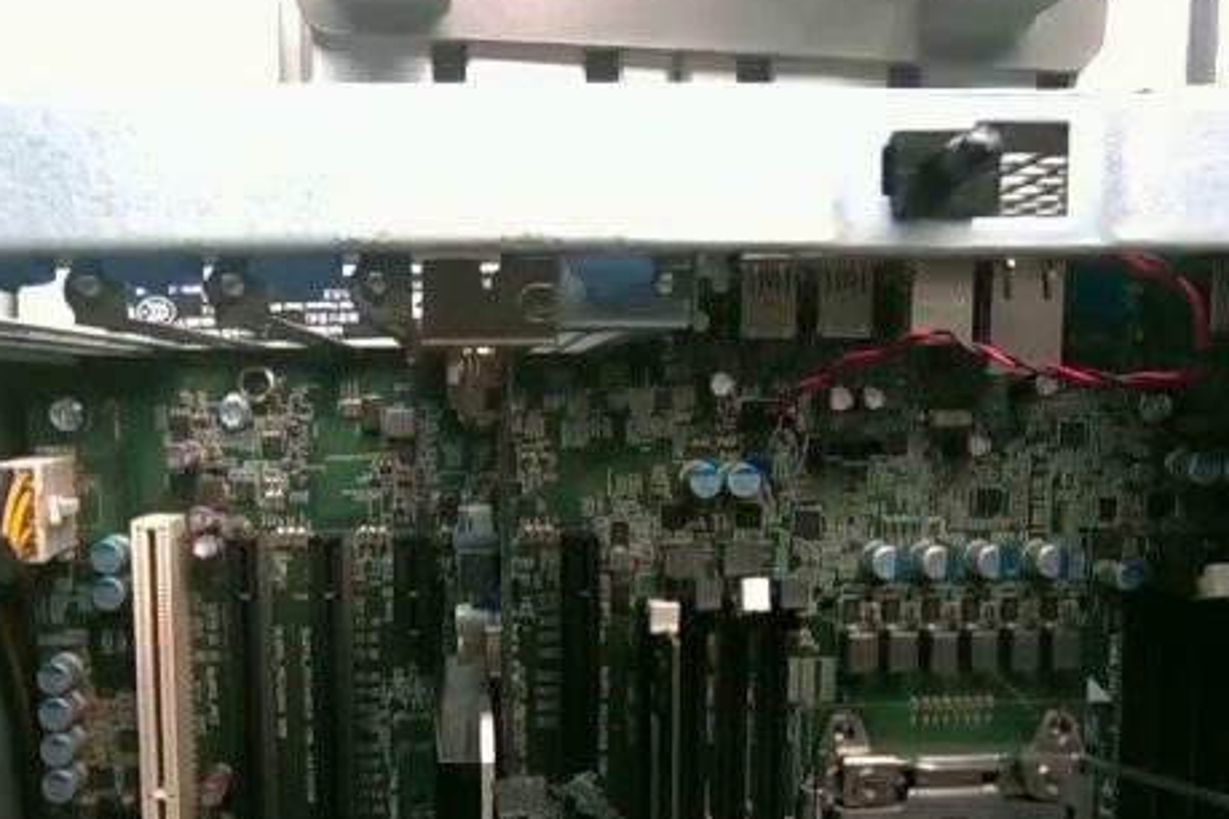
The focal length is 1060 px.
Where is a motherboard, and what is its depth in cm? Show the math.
Pixel: (759, 592)
Endpoints: (41, 601), (1120, 628)
Span in the image = sqrt((1120 - 41)**2 + (628 - 601)**2) = 1079 px
Actual span ~ 27.2 cm
Depth = focal length * actual span / span in the image = 1060 * 27.2 / 1079 = 26.7 cm
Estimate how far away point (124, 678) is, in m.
0.263
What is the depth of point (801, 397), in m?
0.256
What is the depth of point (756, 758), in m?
0.266
